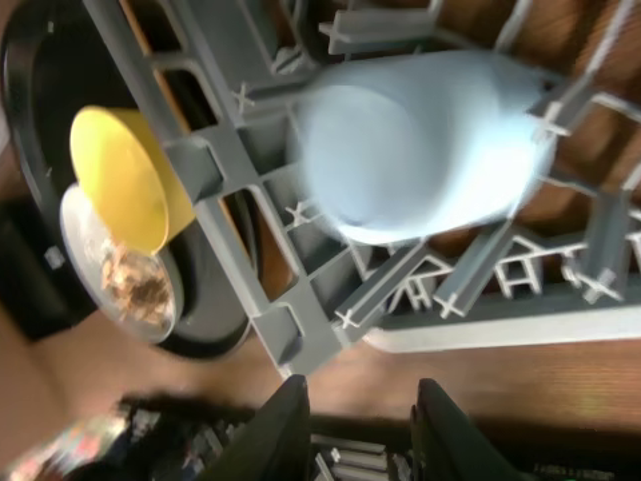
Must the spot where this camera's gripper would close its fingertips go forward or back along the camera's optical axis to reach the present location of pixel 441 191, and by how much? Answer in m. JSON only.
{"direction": "forward", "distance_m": 0.035}

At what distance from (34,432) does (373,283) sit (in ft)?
3.319

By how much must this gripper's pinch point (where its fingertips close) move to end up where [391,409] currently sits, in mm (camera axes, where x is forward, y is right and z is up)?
(260, 51, -105)

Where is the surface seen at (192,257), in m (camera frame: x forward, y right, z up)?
(0.429, -0.121, -0.016)

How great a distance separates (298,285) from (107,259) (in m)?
0.356

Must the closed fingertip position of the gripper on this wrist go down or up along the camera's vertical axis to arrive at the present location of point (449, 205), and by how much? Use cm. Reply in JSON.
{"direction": "up", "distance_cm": 4.6}

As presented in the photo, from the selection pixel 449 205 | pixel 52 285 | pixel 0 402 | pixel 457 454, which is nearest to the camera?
pixel 457 454

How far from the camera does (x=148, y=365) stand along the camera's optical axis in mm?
613

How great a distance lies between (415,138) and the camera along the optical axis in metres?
0.128

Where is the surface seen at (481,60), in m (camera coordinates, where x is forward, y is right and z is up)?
(0.164, 0.063, 0.070)

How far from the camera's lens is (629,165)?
18.0 centimetres

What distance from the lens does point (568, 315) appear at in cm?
20.3

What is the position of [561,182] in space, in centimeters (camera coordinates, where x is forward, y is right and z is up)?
(19.4, 11.3, 2.7)

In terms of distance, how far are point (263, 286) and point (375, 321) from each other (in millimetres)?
80

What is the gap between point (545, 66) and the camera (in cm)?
18.4

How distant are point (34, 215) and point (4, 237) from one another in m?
0.066

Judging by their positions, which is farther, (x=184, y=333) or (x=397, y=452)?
(x=184, y=333)

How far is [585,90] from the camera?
15.0cm

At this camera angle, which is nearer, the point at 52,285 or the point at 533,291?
the point at 533,291

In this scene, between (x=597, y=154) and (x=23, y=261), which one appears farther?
(x=23, y=261)

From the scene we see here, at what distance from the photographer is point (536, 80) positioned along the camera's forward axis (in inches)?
6.69

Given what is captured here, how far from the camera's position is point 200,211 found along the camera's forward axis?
0.222 m

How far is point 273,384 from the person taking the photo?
17.56 inches

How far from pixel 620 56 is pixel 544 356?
0.171 metres

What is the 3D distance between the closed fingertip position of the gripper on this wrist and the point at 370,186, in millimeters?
71

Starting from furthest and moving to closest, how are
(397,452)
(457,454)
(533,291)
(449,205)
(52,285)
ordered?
(52,285), (397,452), (533,291), (449,205), (457,454)

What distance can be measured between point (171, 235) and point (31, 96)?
0.266 meters
